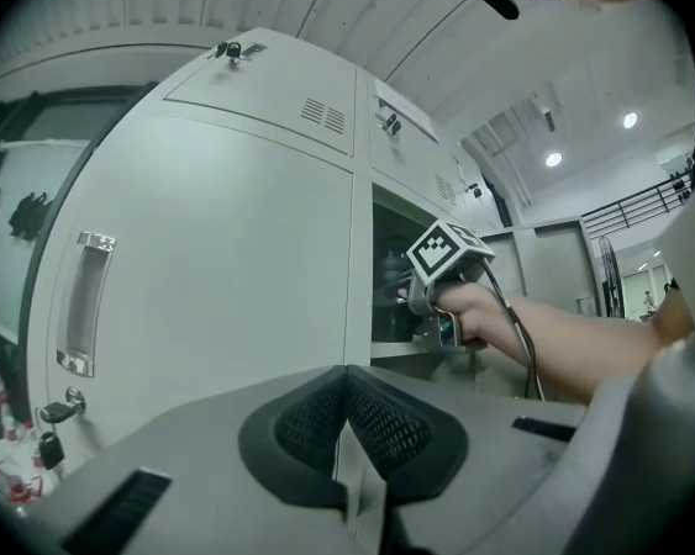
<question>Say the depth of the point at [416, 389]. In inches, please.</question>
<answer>3.0 inches.</answer>
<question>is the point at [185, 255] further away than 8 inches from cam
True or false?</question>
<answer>False.</answer>
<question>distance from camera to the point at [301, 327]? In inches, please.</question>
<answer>6.1 inches.</answer>
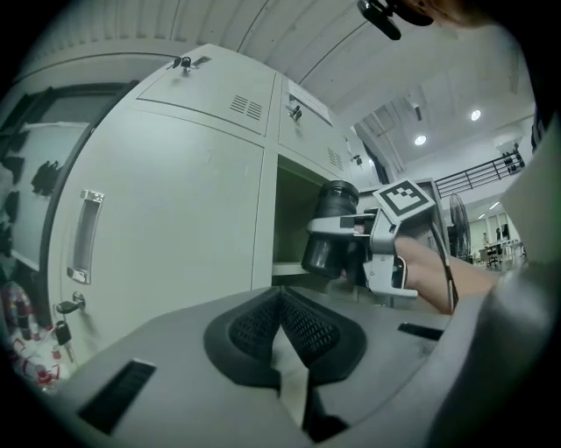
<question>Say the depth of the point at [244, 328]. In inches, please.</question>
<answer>2.5 inches.</answer>
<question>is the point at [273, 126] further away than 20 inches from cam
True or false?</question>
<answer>False.</answer>
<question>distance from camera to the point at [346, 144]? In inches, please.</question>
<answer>19.2 inches.</answer>
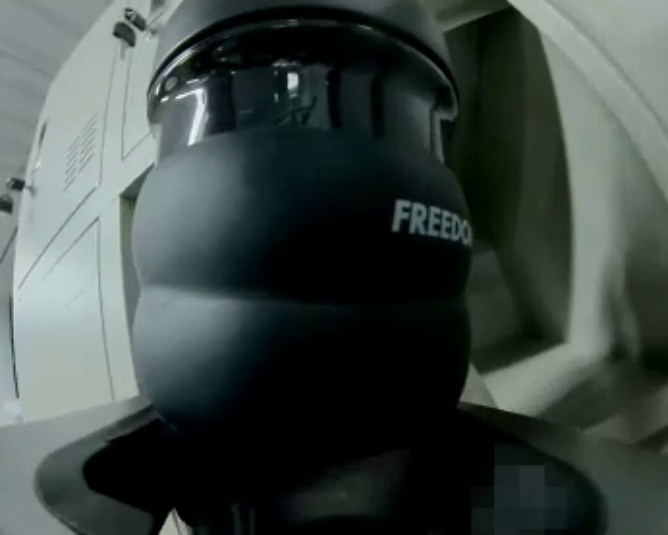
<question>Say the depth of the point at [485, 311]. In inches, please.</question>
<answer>17.3 inches.</answer>
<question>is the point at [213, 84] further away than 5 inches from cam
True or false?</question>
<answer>False.</answer>
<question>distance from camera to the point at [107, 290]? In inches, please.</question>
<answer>6.6 inches.</answer>
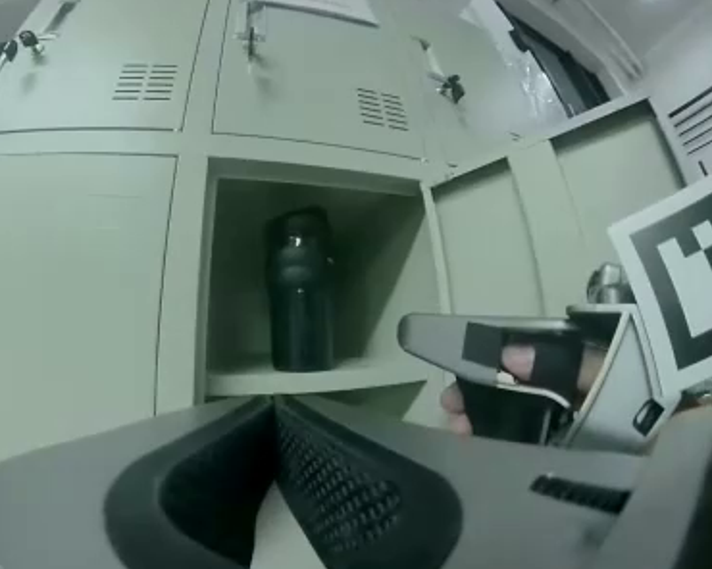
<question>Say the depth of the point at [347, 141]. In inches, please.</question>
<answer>12.6 inches.</answer>
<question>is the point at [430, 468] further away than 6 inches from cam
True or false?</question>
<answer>False.</answer>
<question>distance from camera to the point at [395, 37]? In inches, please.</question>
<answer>16.3 inches.</answer>
